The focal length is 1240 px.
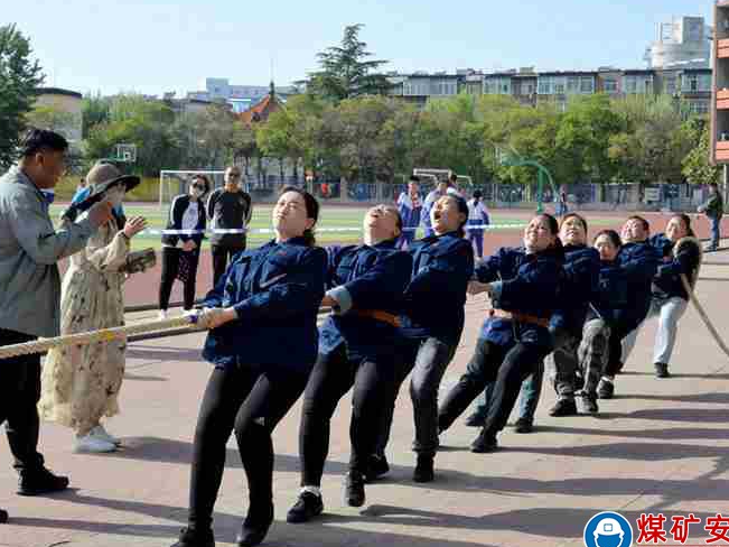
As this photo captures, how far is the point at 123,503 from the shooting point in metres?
6.59

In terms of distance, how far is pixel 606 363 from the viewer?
1033cm

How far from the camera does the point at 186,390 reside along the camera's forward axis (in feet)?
33.2

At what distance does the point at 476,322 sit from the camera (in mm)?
15268

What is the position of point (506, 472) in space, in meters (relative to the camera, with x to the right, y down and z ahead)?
(0.85, 1.19, 7.46)

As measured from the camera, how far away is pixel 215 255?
630 inches

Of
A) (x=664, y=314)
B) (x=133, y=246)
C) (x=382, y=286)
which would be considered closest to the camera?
(x=382, y=286)

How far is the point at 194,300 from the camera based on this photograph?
55.0ft

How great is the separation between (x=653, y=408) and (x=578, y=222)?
164 cm

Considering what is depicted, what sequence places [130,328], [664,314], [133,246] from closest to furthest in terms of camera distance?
[130,328] < [664,314] < [133,246]

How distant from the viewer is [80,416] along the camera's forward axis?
7.74 metres

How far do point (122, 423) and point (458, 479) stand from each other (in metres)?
2.74

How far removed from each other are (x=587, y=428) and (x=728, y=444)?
1011mm

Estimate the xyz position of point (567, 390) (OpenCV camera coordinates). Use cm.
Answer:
(155, 89, 950)

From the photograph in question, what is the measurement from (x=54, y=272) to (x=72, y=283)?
1.35 m

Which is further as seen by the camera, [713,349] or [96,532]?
[713,349]

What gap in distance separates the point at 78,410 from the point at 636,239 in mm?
5465

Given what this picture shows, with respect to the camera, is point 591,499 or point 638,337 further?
point 638,337

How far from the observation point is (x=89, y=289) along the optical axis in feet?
25.9

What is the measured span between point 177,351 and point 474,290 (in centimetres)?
506

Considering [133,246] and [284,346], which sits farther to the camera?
[133,246]

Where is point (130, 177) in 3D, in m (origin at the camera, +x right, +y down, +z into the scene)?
(-1.36, -0.56, 7.20)

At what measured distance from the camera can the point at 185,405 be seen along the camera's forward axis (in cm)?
951
